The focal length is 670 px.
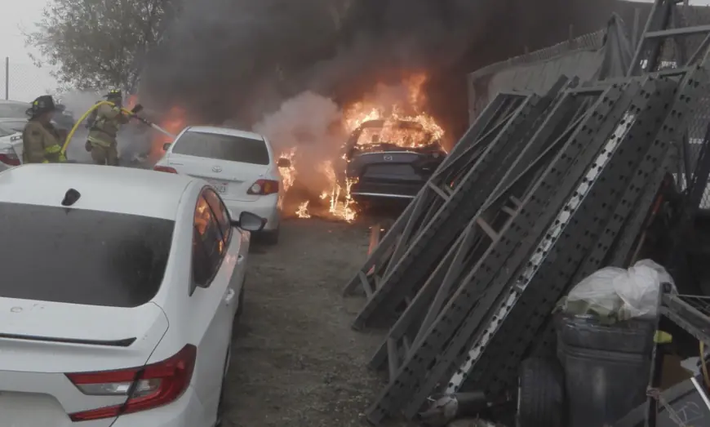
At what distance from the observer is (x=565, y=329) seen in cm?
351

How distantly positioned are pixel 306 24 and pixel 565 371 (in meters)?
15.7

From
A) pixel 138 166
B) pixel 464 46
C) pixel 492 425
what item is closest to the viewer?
pixel 492 425

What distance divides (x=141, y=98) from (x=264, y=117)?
3.84m

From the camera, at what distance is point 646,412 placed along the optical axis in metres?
2.68

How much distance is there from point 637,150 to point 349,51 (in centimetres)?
1454

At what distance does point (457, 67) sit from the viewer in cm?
1808

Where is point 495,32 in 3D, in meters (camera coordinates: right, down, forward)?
(3.88, -4.99, 18.45)

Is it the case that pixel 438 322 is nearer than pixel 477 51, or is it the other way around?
pixel 438 322

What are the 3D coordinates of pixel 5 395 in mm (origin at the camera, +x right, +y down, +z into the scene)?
(-1299, 676, 2490)

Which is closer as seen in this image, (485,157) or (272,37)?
(485,157)

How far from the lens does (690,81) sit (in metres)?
3.78

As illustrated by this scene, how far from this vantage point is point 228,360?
13.5ft

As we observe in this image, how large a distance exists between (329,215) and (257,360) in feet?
22.2

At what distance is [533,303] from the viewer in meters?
4.02

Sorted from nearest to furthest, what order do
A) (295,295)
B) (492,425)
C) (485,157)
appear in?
(492,425) < (485,157) < (295,295)

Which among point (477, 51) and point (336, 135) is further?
point (477, 51)

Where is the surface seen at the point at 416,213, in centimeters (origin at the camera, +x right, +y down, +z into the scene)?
(64, 0, 691)

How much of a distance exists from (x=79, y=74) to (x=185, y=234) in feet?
52.8

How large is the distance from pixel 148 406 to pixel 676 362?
7.75ft

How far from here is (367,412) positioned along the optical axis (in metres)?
4.32

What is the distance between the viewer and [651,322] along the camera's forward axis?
134 inches

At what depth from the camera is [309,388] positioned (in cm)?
471
